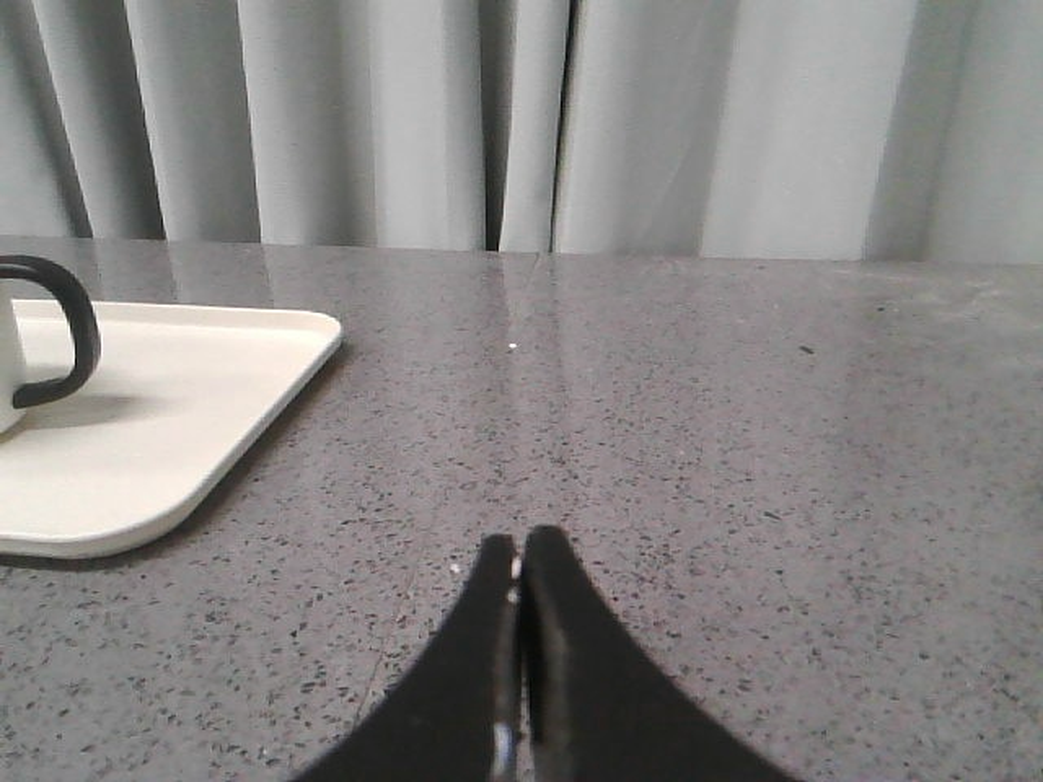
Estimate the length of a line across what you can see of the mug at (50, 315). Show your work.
Real size ≈ 6.2 cm
Endpoints: (50, 261), (50, 401)
Size in pixels = 401 - 261 = 140 px
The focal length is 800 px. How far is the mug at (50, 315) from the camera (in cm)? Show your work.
Depth = focal length × real size / size in pixels = 800 × 6.2 / 140 = 35.4 cm
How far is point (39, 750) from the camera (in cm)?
20.3
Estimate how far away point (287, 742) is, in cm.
20.5
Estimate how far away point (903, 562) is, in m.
0.27
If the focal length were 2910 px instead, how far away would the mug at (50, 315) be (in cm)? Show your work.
Depth = focal length × real size / size in pixels = 2910 × 6.2 / 140 = 128.9 cm
